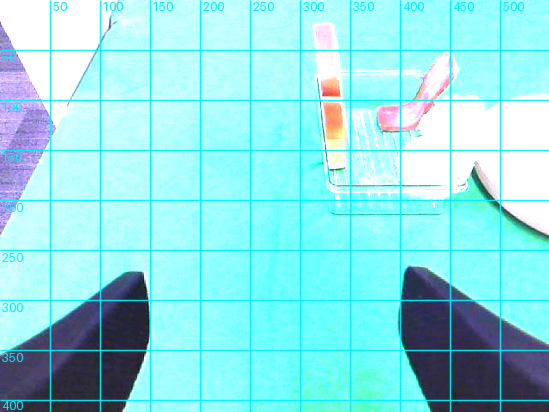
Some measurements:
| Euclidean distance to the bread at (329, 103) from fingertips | 12.8 inches |
